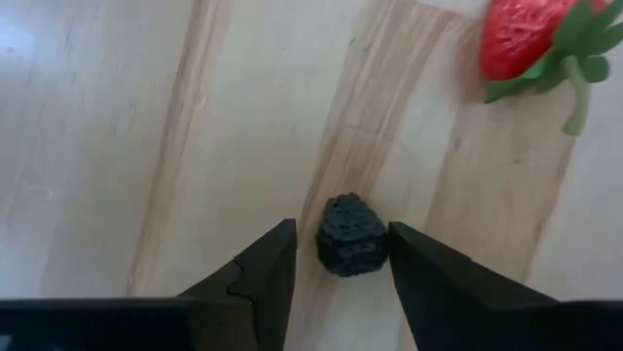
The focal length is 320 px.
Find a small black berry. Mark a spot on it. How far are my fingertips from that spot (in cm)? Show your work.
Where the fingertips would meet: pixel (343, 233), depth ≈ 11.0 cm
Small black berry: pixel (351, 234), depth ≈ 9.4 cm
Forward = object depth - fingertip depth = 9.4 - 11.0 = -1.6 cm
Right of the fingertips ≈ 0.1 cm
Down from the fingertips ≈ -0.2 cm
Straight-line distance = sqrt(forward^2 + right^2 + down^2) = sqrt((-1.6)^2 + 0.1^2 + (-0.2)^2) = 1.6 cm
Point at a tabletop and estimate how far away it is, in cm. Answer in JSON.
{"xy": [118, 146], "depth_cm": 11.1}
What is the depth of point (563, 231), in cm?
11.3
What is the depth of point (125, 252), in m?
0.113
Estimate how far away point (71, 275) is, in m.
0.113
